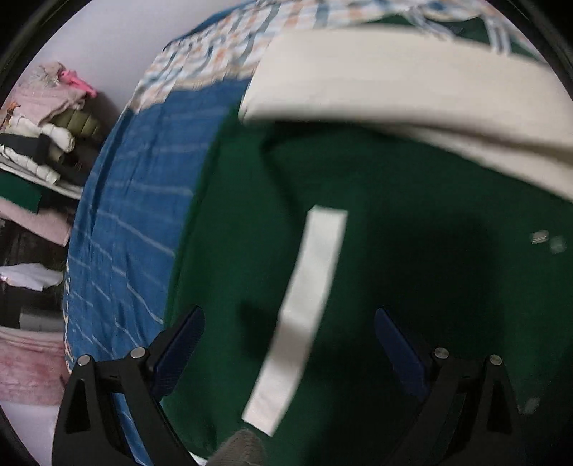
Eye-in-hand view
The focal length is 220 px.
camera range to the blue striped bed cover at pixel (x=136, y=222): 24.1 cm
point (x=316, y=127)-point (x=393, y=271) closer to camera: point (x=393, y=271)
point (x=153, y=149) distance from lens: 27.6 cm
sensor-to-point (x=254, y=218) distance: 15.1 cm
